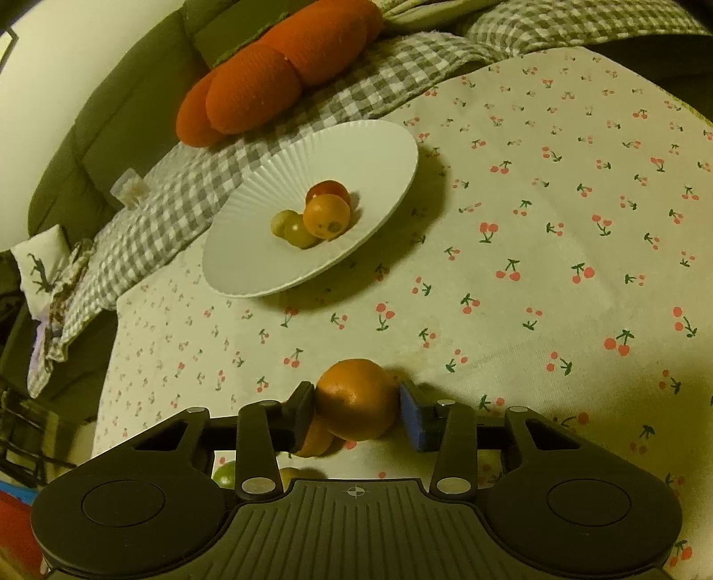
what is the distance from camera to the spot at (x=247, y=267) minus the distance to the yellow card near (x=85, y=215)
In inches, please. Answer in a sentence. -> I can't see the yellow card here.
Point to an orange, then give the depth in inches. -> (x=356, y=398), 5.0 in
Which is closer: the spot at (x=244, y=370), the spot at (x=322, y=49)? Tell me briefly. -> The spot at (x=244, y=370), it seems.
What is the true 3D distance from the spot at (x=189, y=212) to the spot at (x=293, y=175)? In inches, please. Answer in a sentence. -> I get 7.6 in.
